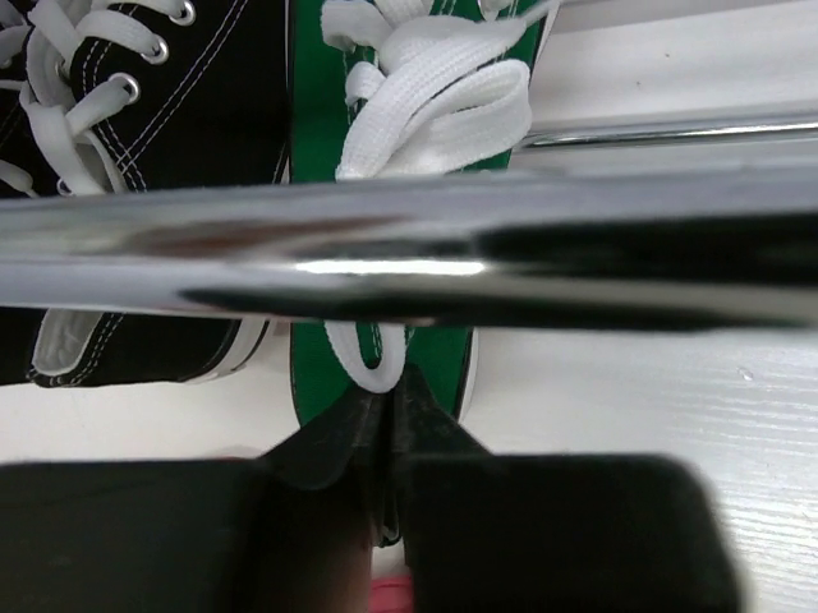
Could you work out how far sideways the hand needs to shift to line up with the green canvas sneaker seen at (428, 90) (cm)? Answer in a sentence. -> In the left-right direction, the green canvas sneaker seen at (428, 90) is displaced from the claw by 0.9 cm right.
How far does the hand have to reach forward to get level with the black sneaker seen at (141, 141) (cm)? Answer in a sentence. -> Moving straight along its axis, the tool tip reaches the level of the black sneaker seen at (141, 141) after 6.5 cm.
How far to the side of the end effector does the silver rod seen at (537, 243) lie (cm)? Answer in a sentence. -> Measured left/right from the fingertips, the silver rod seen at (537, 243) sits 1.9 cm right.
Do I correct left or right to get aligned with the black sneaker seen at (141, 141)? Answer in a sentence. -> Compared with the jaws, the black sneaker seen at (141, 141) is off to the left.
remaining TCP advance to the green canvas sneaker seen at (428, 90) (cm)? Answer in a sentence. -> Along the tool axis, the green canvas sneaker seen at (428, 90) sits beyond the tool tip by 1.8 cm.
